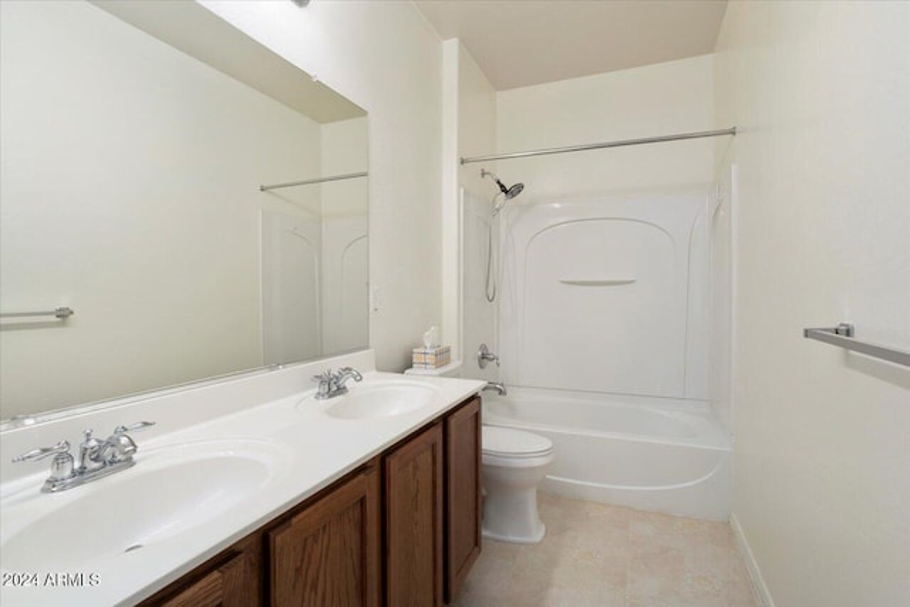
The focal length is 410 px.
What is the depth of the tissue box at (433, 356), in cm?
212.1
